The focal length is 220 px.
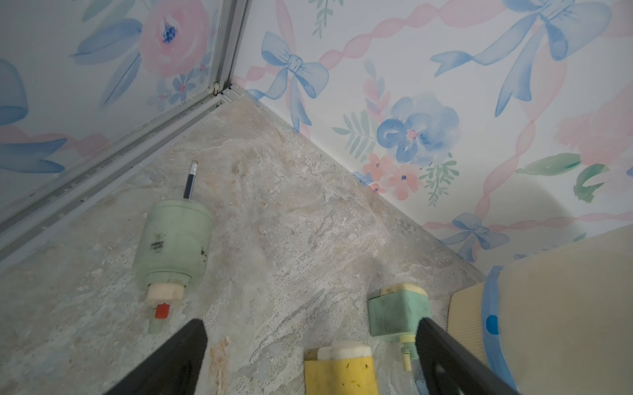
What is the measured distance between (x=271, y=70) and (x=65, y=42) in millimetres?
308

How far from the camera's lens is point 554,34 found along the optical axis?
0.314 metres

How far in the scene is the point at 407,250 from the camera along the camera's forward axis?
0.481 meters

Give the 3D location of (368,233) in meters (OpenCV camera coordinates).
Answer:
(0.113, 0.061, 0.443)

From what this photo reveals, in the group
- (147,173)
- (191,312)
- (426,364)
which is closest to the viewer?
(426,364)

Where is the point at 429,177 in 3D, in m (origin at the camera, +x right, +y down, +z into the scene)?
(0.265, -0.049, 0.501)

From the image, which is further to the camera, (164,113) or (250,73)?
(250,73)

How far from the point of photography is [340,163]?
1.770ft

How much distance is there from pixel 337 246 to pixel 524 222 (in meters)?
0.456

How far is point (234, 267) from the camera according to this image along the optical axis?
28.1 centimetres

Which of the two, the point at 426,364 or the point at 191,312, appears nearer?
the point at 426,364

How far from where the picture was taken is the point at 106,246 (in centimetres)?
22.9

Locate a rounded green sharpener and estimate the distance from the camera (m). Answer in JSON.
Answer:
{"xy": [172, 246], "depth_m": 0.180}

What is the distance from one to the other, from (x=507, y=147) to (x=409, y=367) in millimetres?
407

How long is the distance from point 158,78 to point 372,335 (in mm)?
486

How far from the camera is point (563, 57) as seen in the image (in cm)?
32.6

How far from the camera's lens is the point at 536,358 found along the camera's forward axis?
0.963 ft

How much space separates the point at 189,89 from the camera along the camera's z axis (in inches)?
16.56
